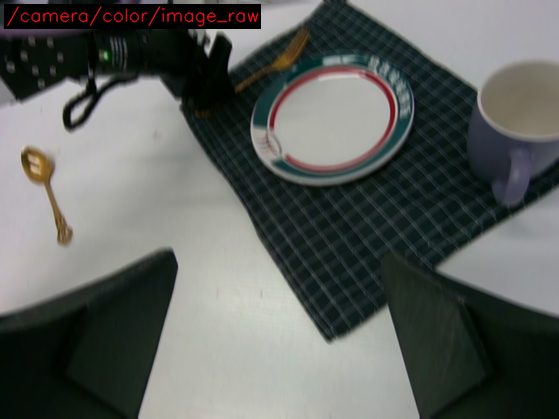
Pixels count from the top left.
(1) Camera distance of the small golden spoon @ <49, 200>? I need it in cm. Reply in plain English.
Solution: The depth of the small golden spoon @ <49, 200> is 53.0 cm.
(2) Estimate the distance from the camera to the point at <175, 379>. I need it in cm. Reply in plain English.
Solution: From the lens, the point at <175, 379> is about 35.9 cm away.
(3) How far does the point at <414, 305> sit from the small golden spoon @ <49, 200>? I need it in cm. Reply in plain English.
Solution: The small golden spoon @ <49, 200> and the point at <414, 305> are 57.9 cm apart.
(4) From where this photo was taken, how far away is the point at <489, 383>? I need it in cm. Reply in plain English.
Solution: Relative to the camera, the point at <489, 383> sits at a depth of 7.1 cm.
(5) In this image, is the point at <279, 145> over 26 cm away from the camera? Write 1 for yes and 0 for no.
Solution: 1
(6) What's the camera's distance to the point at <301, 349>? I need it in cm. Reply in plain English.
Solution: The distance between the lens and the point at <301, 349> is 33.6 cm.
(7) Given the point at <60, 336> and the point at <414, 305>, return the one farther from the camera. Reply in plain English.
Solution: Depth comparison of the point at <60, 336> and the point at <414, 305>: the farther is the point at <414, 305>.
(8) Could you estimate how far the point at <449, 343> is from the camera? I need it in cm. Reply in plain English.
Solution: The camera's distance to the point at <449, 343> comes out to 8.8 cm.
